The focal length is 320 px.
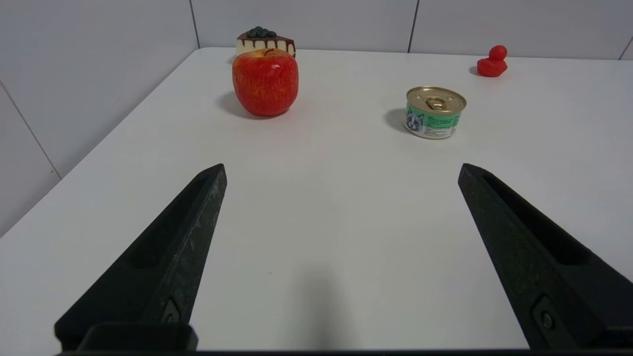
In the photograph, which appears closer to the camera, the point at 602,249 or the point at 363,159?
the point at 602,249

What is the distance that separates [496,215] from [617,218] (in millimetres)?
273

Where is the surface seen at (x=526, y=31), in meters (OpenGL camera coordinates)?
(0.388, 0.274, -0.580)

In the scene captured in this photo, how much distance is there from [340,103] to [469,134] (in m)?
0.169

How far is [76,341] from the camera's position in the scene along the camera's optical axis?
61mm

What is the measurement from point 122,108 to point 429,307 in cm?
42.0

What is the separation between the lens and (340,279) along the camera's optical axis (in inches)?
8.92

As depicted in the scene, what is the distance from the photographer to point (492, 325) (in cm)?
20.1

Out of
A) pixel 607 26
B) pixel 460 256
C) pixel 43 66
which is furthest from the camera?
pixel 607 26

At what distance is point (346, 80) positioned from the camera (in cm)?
50.2

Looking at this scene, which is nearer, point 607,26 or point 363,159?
point 363,159

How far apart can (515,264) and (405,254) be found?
15.8 centimetres

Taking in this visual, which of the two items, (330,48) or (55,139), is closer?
(55,139)

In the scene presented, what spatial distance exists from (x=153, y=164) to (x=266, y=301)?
0.202 m

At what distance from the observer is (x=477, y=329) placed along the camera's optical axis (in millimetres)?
199

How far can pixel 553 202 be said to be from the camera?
29.0cm

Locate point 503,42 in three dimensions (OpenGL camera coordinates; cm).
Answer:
(35.3, 25.8, -59.4)

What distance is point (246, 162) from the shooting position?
332mm

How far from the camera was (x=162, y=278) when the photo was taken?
0.071m

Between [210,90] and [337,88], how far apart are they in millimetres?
186

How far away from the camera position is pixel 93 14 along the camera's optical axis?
0.347 metres

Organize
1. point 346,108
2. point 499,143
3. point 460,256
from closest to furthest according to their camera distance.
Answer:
point 460,256, point 499,143, point 346,108

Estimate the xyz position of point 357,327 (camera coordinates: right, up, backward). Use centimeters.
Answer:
(2.6, -9.3, -19.9)
